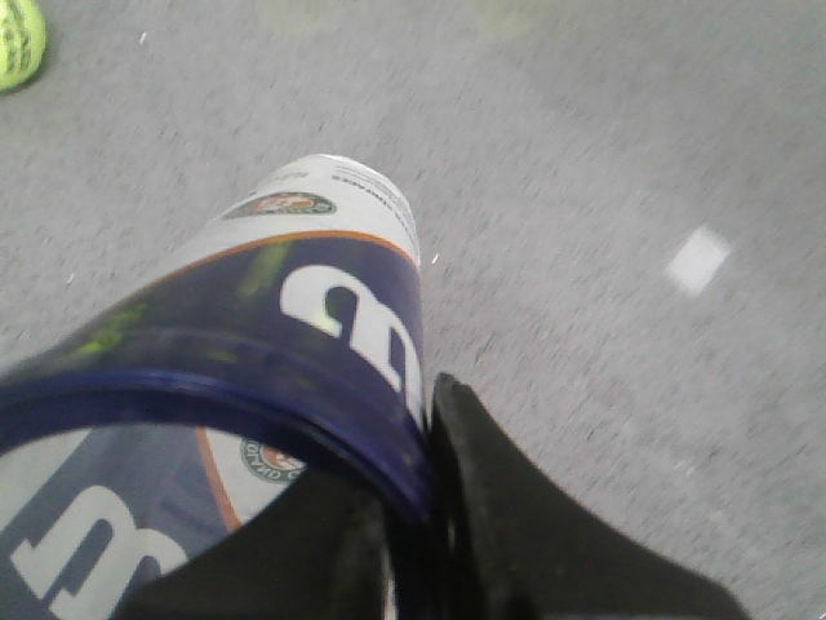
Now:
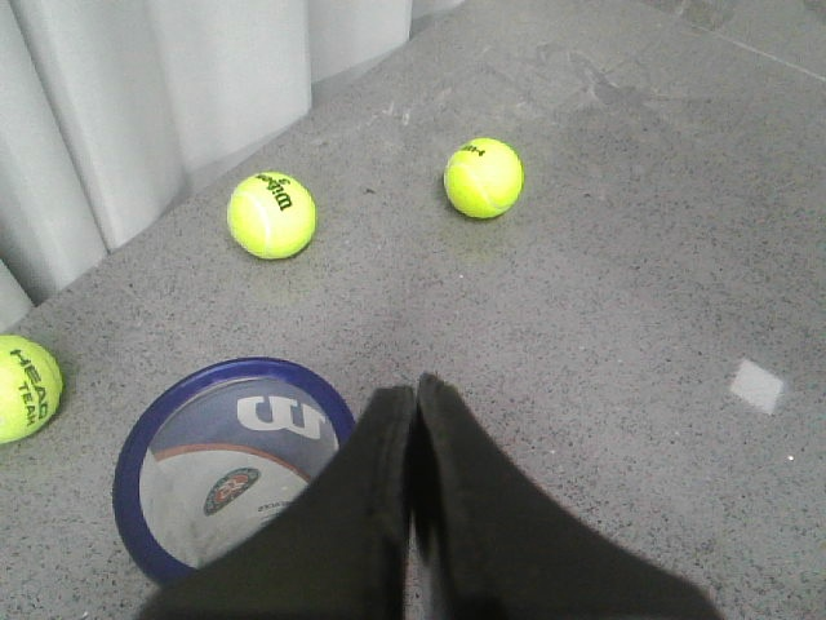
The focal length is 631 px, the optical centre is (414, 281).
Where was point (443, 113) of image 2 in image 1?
out of view
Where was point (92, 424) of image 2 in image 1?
[77, 96]
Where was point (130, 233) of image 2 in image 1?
out of view
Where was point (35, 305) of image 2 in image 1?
out of view
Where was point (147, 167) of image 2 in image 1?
out of view
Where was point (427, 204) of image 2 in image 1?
out of view
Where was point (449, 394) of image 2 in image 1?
on the gripper
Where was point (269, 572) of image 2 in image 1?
on the gripper
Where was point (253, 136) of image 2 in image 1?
out of view
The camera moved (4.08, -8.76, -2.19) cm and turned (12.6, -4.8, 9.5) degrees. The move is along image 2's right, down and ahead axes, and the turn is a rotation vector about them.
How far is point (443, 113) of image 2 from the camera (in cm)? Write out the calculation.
Same point in image 1: out of view, so can't triangulate
Estimated depth ~ 65.0 cm
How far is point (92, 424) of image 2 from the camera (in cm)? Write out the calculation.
Same point in image 1: (77, 96)
Lens distortion: small
Corrected for the turn = (77, 96) rotated by (-12.6, 4.8, -9.5) degrees = (138, 293)
Parallax in y = 293 - 424 = -131 px
Pixels from centre = 293 - 281 = 12 px
Depth = (focal length * move down - pixels from centre * move ahead) / parallax = (631 * (-8.76) - 12 * (-2.19)) / (-131) = (-5527.56 - (-26.28)) / (-131) = -5501.28 / (-131) = 42.0 cm
